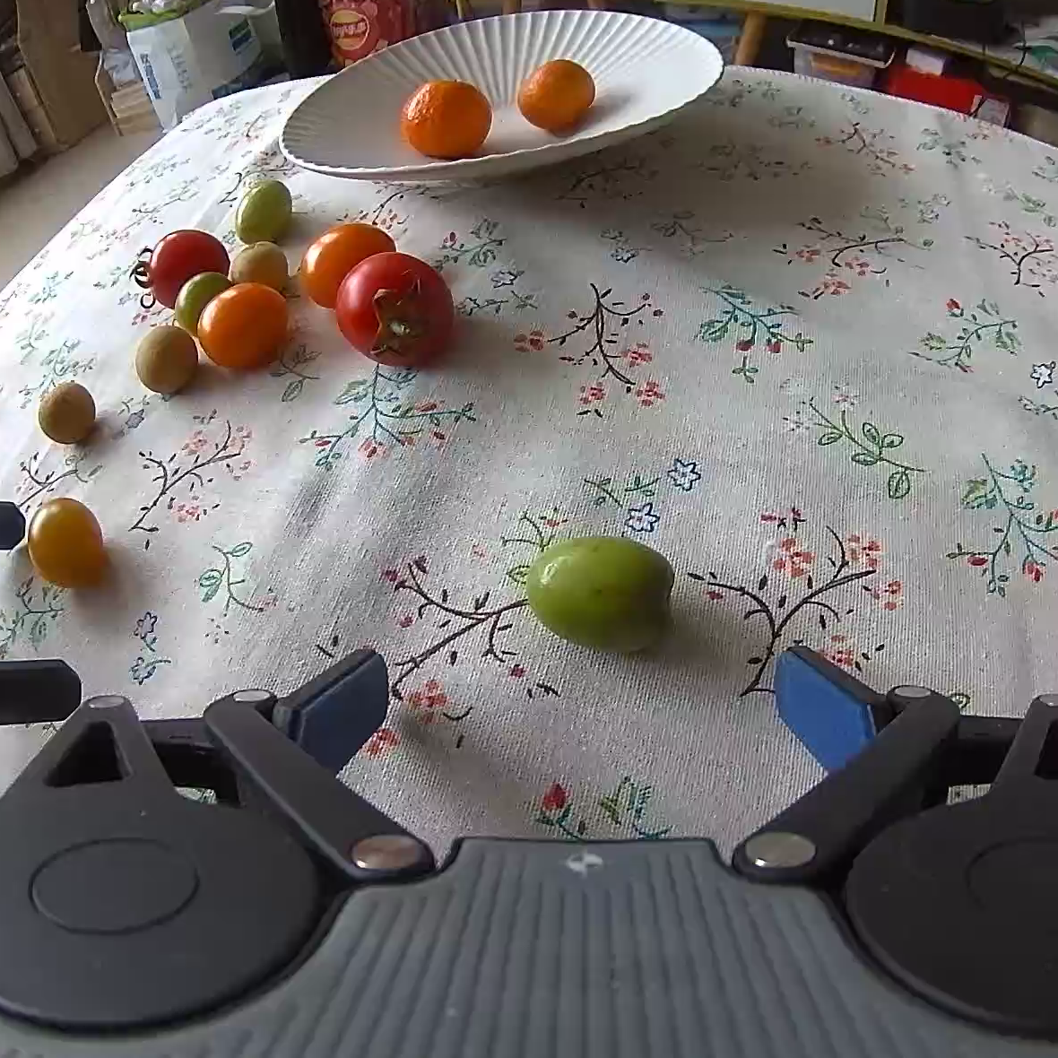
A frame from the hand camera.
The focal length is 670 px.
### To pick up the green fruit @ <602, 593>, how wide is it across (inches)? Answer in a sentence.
The green fruit @ <602, 593> is approximately 1.3 in in width.

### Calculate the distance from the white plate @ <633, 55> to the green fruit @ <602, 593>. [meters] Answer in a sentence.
Between the white plate @ <633, 55> and the green fruit @ <602, 593>, the distance is 0.294 m.

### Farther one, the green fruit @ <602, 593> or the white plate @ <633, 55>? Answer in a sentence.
Between the green fruit @ <602, 593> and the white plate @ <633, 55>, the greater distance from the camera belongs to the white plate.

